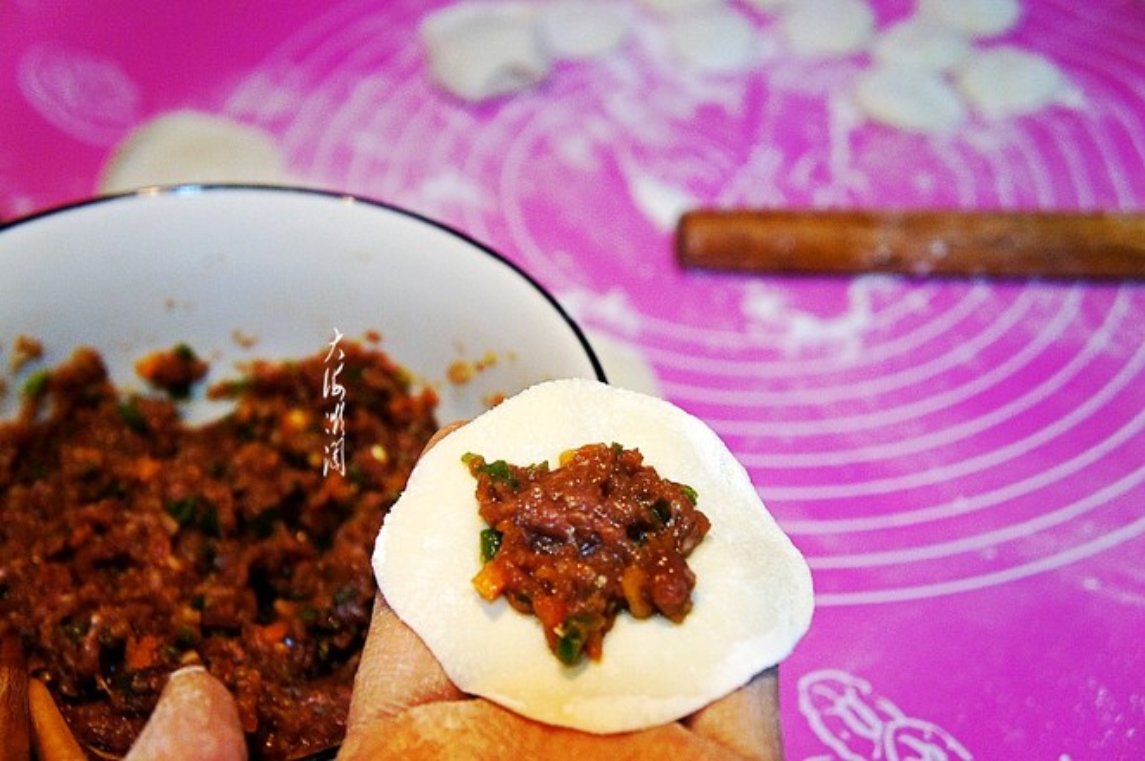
How far should the jaws open to grab the round dumpling wrapper located at (633, 649)? Reply in plain English. Answer: For the round dumpling wrapper located at (633, 649), the width is 8.3 centimeters.
How far should the jaws open to grab the dark brown meat mixture located at (587, 543)? Reply in plain English. Answer: For the dark brown meat mixture located at (587, 543), the width is 4.2 centimeters.
If I'm looking through this camera, how far away is the round dumpling wrapper located at (633, 649)? Reply in plain English. Answer: The camera depth at the round dumpling wrapper located at (633, 649) is 30.0 centimeters.
what depth is the dark brown meat mixture located at (587, 543) at
Reply in plain English. Answer: From the viewpoint of this photo, the dark brown meat mixture located at (587, 543) is 30.6 centimeters away.
